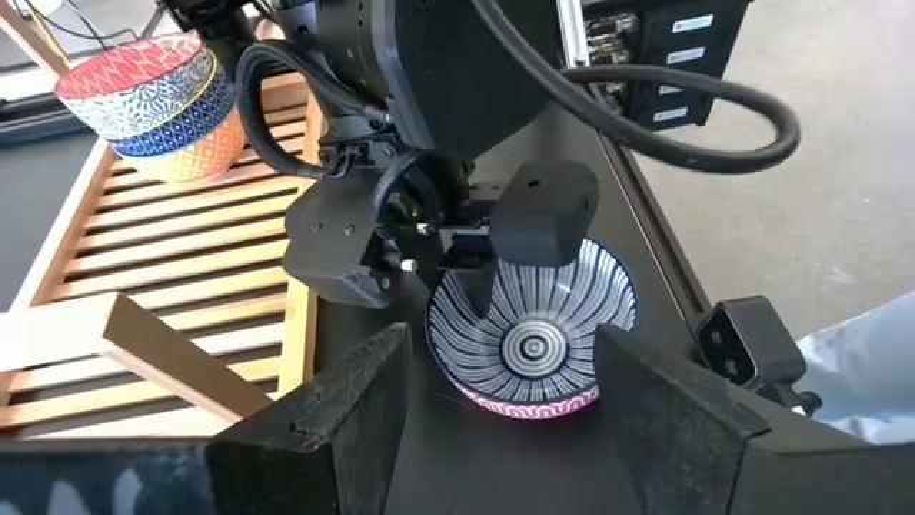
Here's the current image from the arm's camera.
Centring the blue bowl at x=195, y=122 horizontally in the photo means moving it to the right.
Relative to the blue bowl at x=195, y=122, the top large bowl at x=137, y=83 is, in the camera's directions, 0.8 inches to the left, 0.7 inches up and 1.6 inches back.
